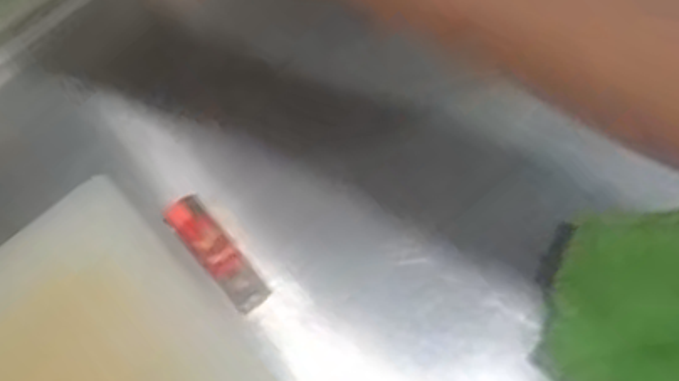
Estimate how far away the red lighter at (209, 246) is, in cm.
65.7
